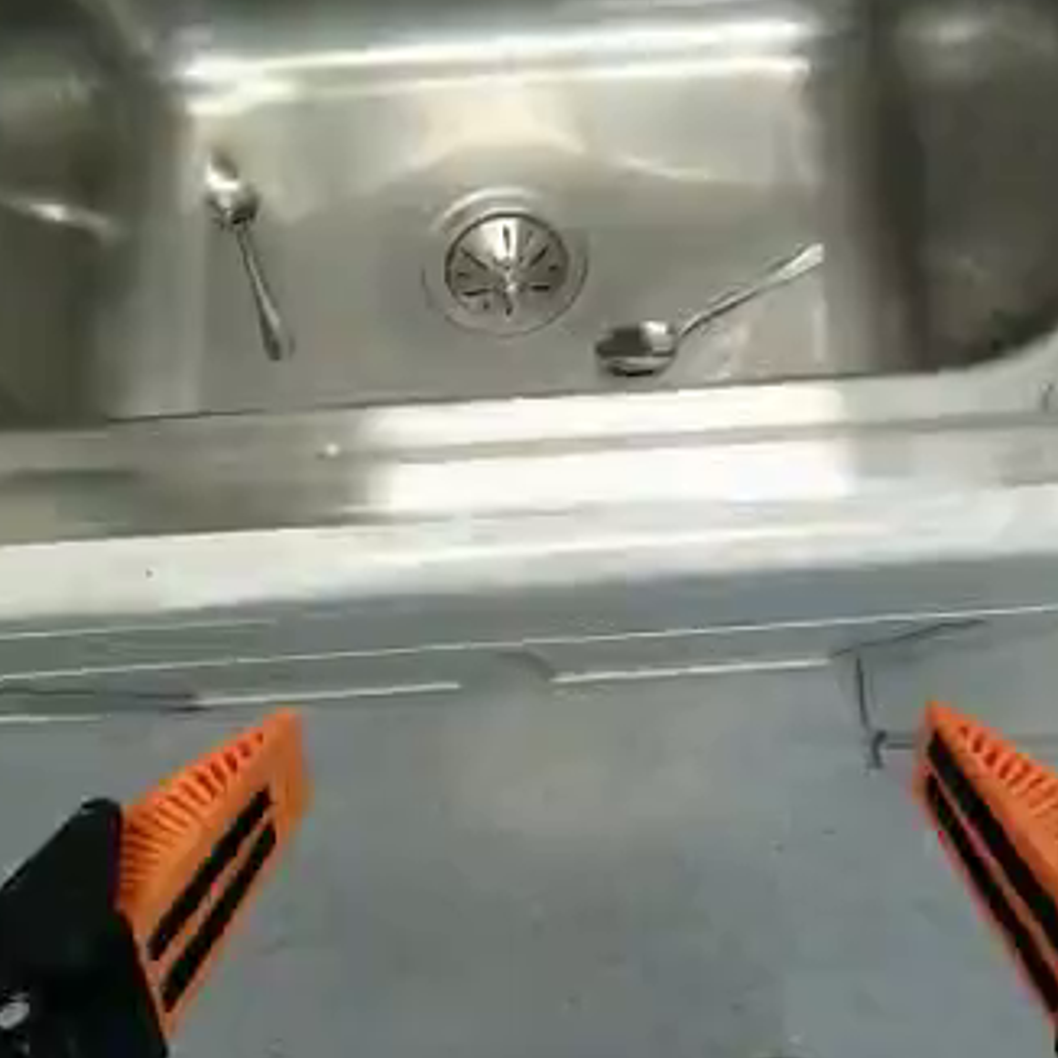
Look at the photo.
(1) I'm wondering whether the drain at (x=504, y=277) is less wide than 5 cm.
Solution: no
